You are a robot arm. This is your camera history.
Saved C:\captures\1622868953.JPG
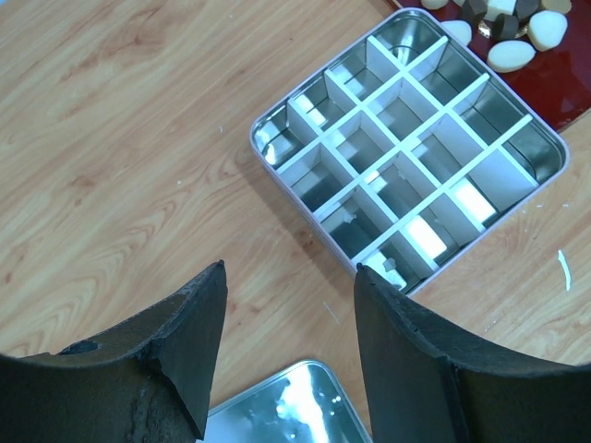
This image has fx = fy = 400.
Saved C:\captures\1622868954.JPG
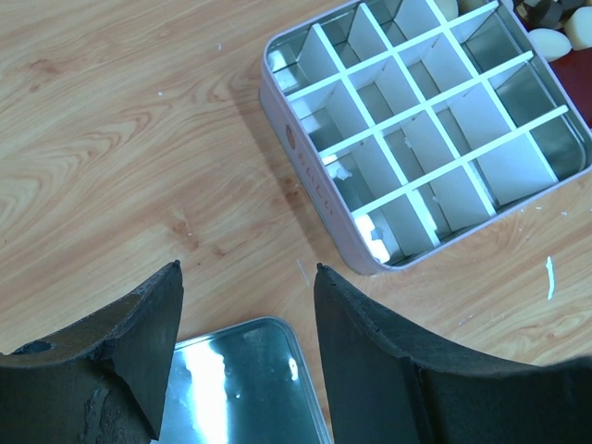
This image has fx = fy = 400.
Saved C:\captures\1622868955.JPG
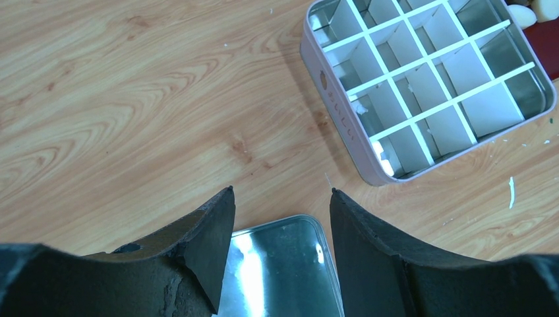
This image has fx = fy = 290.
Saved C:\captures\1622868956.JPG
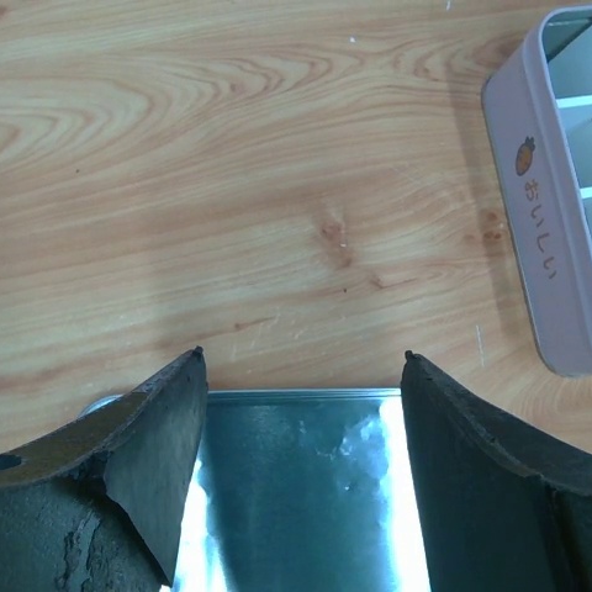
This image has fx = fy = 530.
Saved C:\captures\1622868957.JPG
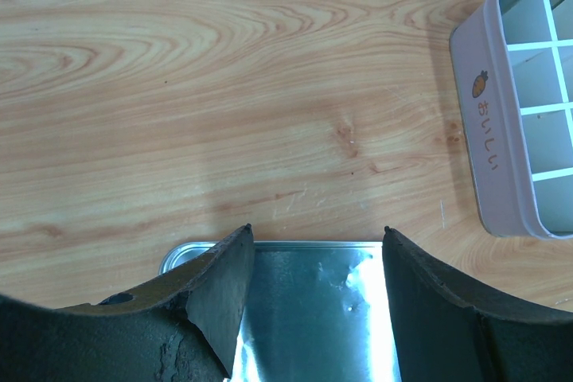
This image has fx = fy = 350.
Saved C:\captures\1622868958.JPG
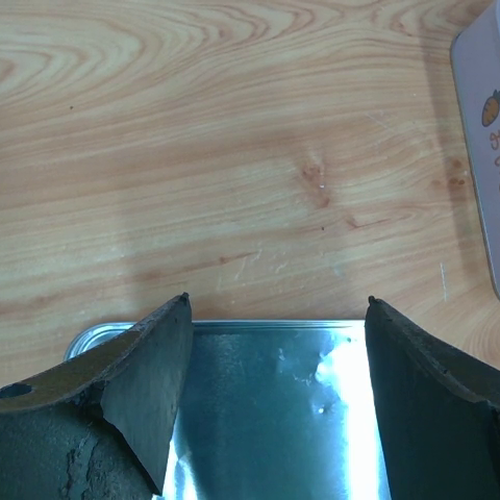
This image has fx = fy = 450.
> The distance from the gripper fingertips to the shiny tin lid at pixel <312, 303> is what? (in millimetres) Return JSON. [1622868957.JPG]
{"answer_mm": 113}
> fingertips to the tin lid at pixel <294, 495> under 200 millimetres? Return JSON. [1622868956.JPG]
{"answer": true}
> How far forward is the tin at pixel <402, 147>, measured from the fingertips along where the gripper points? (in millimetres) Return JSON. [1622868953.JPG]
{"answer_mm": 160}
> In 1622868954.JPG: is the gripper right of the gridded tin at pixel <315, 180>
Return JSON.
{"answer": false}
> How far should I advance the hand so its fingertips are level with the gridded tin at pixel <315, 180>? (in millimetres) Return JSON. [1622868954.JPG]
{"answer_mm": 127}
